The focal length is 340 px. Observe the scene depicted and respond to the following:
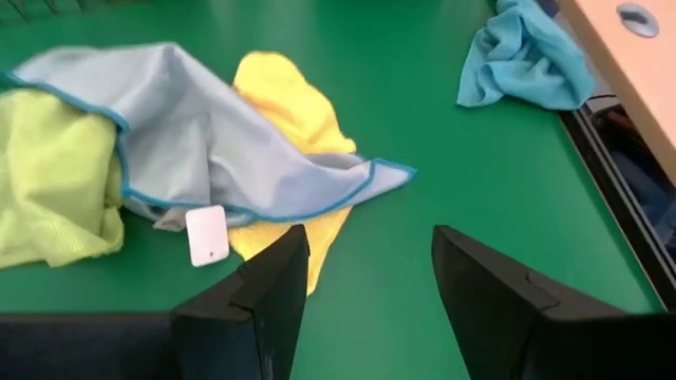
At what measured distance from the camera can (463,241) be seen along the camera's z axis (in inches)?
3.54

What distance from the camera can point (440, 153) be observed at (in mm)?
413

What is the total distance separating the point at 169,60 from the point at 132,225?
160mm

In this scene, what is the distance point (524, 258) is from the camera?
38.1 centimetres

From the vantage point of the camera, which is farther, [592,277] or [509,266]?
[592,277]

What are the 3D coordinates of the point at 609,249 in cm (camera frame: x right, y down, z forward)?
(33.0, 7.3, 40.7)

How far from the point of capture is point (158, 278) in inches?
12.04

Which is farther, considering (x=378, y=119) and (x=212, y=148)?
(x=378, y=119)

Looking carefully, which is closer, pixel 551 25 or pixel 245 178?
pixel 245 178

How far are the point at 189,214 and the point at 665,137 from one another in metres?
0.618

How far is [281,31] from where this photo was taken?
0.444 metres

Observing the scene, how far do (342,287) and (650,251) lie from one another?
14.75 inches

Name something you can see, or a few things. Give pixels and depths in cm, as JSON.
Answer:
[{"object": "grey-blue towel", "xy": [202, 138], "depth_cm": 32.2}, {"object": "yellow cloth", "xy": [290, 106], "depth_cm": 36.8}, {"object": "lime-green towel", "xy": [53, 174], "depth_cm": 25.5}, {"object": "white tag", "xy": [206, 234], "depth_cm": 30.3}]

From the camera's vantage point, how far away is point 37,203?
24.1 cm

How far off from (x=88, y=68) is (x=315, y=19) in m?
0.278

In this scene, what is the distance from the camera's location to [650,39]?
1.798 ft

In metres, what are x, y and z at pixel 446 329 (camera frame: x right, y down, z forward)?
(0.109, 0.138, 0.335)

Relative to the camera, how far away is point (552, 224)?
406 millimetres
